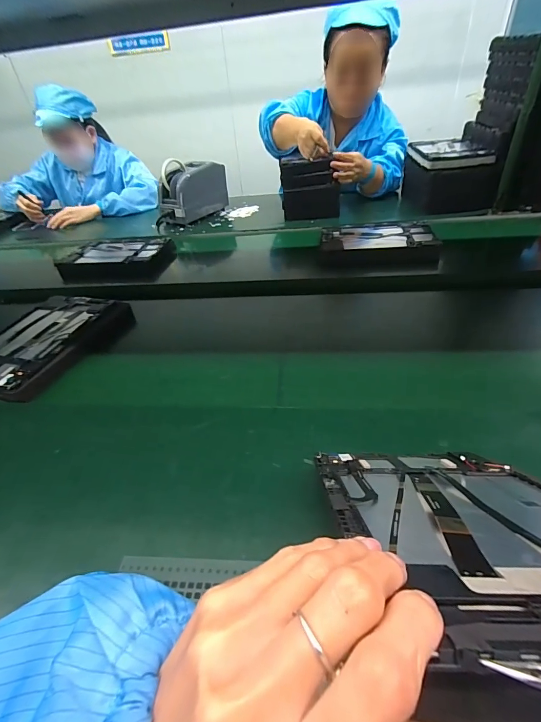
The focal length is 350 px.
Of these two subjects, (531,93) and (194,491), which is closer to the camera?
(194,491)

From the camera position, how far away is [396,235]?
0.770 metres

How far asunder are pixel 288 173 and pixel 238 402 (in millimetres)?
747

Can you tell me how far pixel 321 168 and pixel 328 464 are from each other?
0.862 metres

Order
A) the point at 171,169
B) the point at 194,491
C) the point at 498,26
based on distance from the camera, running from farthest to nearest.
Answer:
the point at 498,26, the point at 171,169, the point at 194,491

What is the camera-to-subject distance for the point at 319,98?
1048 millimetres

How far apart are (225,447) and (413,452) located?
0.649 feet

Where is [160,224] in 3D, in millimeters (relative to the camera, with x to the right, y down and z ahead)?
(-337, -417, 1064)

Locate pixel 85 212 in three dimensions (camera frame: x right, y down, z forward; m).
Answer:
(-0.646, -0.519, 1.218)

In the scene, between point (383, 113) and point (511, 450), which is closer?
point (511, 450)

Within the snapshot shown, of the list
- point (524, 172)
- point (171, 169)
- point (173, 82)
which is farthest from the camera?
point (173, 82)

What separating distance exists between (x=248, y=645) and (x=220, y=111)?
2.371 m

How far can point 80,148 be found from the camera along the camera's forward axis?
128.1 cm

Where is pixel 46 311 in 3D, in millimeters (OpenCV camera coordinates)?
(-427, -95, 663)

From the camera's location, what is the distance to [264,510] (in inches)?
13.11

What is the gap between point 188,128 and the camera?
2040 mm

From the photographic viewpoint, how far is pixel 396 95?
175.4cm

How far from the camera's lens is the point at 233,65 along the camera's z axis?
1.787 meters

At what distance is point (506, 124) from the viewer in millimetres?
826

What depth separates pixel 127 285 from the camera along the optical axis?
0.849 metres

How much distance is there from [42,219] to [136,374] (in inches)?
42.42

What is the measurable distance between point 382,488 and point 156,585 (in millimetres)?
153
